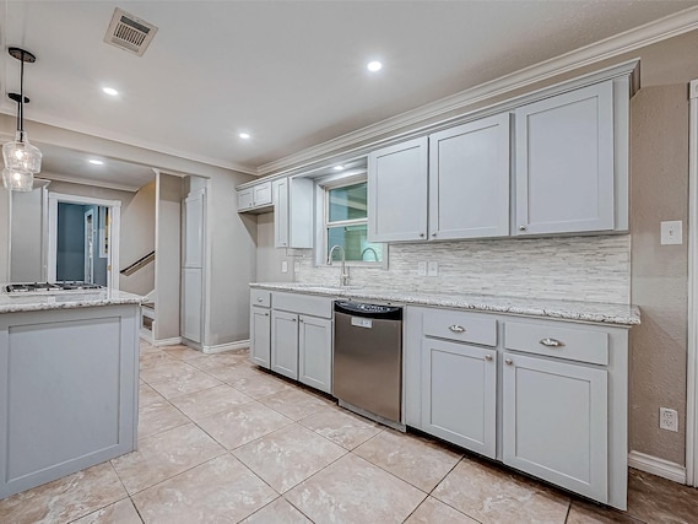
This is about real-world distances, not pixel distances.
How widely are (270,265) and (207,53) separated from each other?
2756 millimetres

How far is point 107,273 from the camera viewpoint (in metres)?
5.77

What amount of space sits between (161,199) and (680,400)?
210 inches

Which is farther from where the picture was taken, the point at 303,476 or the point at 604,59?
the point at 604,59

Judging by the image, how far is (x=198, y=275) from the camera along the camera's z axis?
439cm

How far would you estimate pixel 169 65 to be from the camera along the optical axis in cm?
234

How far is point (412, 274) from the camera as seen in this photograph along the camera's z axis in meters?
3.05

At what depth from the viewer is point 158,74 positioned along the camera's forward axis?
8.00ft

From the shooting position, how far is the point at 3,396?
158 cm

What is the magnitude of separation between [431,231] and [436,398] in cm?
115

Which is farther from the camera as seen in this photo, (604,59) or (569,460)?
(604,59)

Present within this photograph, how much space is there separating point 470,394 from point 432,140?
5.70 ft

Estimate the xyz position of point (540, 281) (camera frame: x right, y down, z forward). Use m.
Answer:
(1.27, 0.13, 2.35)

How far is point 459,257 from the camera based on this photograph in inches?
108

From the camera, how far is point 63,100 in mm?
2756

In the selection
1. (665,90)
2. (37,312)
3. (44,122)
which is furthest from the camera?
(44,122)

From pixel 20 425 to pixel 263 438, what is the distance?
127 centimetres

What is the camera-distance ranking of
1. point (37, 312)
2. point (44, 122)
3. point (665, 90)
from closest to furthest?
point (37, 312) < point (665, 90) < point (44, 122)

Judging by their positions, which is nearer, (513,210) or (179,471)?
(179,471)

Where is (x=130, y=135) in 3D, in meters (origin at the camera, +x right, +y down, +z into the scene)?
(-2.29, -1.32, 3.51)

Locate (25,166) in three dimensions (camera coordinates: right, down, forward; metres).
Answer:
(-2.38, -0.70, 2.42)

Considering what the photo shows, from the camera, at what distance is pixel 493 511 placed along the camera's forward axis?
1.65m

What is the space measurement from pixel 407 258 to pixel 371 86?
4.69ft
